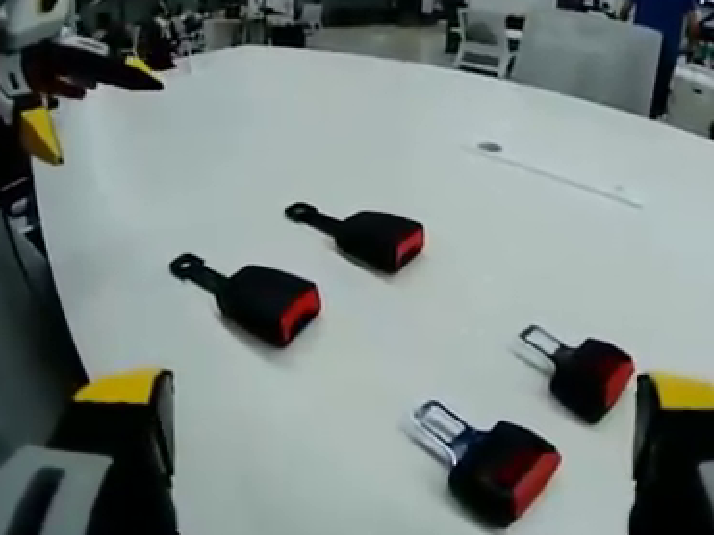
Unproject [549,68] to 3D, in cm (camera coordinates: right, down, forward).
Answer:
(57.0, -57.6, 99.7)

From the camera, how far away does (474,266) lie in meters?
0.355

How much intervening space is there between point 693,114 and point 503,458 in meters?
2.872

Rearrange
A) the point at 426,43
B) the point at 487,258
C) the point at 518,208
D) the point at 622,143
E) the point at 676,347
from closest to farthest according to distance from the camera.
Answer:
the point at 676,347 < the point at 487,258 < the point at 518,208 < the point at 622,143 < the point at 426,43

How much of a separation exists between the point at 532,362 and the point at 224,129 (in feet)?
2.046

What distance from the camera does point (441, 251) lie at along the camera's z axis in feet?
1.227

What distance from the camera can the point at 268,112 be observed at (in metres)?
0.742

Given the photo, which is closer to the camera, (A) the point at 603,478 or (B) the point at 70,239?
(A) the point at 603,478

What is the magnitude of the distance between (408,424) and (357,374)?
0.050 meters

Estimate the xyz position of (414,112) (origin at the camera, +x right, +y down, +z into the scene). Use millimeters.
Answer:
(111, -299, 740)

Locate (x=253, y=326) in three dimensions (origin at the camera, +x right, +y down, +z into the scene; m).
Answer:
(-0.075, 0.044, 0.287)

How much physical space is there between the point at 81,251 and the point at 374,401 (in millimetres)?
344

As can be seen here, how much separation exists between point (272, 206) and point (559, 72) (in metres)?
1.000

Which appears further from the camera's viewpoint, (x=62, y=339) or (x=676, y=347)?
(x=62, y=339)

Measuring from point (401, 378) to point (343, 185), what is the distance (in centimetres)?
28.3

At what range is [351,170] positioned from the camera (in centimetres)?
51.8

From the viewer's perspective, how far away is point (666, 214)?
16.42 inches

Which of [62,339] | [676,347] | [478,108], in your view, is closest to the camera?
[676,347]

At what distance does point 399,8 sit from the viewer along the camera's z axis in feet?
17.240

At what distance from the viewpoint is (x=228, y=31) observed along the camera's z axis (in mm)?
4911

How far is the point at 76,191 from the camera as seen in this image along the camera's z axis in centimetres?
48.2

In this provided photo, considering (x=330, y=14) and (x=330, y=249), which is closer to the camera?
(x=330, y=249)

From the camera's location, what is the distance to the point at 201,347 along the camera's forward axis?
281mm
